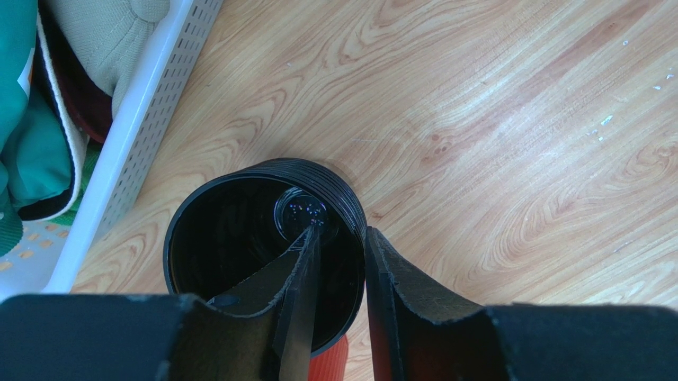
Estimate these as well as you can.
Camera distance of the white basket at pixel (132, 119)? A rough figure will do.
About 18 cm
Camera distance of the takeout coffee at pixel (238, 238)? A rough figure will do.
About 20 cm
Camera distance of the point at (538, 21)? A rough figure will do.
About 25 cm
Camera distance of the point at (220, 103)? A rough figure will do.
About 28 cm
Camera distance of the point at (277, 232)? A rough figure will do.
About 23 cm
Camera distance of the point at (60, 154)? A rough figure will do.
About 18 cm
